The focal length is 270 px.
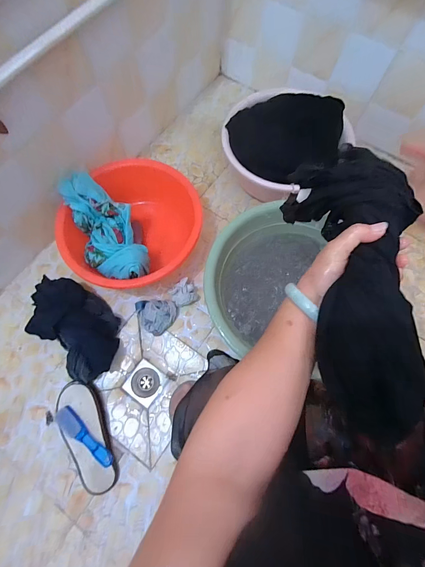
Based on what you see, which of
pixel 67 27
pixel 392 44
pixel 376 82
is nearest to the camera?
pixel 67 27

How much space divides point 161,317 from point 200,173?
520 mm

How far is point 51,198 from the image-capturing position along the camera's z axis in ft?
2.591

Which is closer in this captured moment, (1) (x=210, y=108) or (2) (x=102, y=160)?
(2) (x=102, y=160)

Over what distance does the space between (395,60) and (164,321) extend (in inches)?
36.97

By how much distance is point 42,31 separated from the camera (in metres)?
0.537

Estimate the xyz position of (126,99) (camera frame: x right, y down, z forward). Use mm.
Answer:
(-257, -548, 803)

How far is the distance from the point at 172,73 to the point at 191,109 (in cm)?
15.1

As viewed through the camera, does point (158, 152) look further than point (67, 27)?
Yes

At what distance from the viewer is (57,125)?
692mm

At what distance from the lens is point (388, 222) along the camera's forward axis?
0.282m

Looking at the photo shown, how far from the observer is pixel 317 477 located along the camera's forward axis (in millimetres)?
219

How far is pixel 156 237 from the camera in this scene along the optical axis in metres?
0.853

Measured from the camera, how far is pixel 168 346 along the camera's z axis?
0.761 meters

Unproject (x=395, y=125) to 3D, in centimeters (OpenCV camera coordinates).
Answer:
(55.7, -48.1, 81.9)

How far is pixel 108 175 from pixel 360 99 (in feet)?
2.672

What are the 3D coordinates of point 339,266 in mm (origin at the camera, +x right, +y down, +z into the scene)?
(139, -19, 295)

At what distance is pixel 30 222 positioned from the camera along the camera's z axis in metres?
0.763

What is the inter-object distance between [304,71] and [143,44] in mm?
508

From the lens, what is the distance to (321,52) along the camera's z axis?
81.2cm

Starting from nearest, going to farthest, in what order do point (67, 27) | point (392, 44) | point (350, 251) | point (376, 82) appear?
1. point (350, 251)
2. point (67, 27)
3. point (392, 44)
4. point (376, 82)

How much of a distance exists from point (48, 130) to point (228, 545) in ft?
2.823

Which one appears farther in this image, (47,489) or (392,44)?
(392,44)
